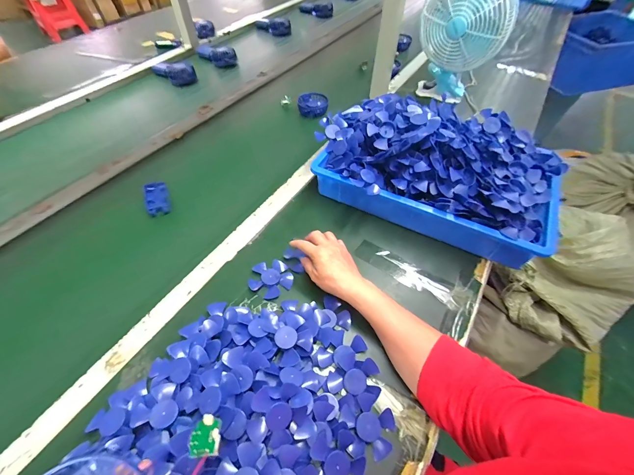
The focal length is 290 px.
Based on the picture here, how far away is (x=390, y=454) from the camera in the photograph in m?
0.351

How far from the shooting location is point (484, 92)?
94.9cm

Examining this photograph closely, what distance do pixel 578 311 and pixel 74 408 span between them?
2.987 ft

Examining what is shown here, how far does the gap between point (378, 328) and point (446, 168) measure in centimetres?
29.4

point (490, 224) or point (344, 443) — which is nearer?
point (344, 443)

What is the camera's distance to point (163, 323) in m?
0.447

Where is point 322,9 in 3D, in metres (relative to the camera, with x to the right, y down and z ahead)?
(0.022, -0.989, 1.250)

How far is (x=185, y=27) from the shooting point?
1.013m

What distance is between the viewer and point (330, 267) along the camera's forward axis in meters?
0.440

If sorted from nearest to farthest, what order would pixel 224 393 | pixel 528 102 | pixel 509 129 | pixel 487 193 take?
pixel 224 393, pixel 487 193, pixel 509 129, pixel 528 102

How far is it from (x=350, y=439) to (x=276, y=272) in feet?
0.843

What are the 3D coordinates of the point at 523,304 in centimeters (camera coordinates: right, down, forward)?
(45.7, 14.8, 63.9)

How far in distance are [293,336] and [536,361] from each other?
622mm

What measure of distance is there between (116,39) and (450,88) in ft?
4.092

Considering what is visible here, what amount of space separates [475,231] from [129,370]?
1.863 ft

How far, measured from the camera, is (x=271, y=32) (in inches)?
46.31

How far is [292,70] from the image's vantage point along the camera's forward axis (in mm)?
966

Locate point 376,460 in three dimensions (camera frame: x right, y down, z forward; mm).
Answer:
(71, 267, 346)

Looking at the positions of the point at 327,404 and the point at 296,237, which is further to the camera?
the point at 296,237

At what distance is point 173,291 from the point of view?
0.477 m

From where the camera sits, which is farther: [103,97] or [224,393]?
[103,97]

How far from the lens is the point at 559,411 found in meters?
0.261

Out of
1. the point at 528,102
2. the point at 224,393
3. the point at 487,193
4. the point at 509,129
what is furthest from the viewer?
the point at 528,102
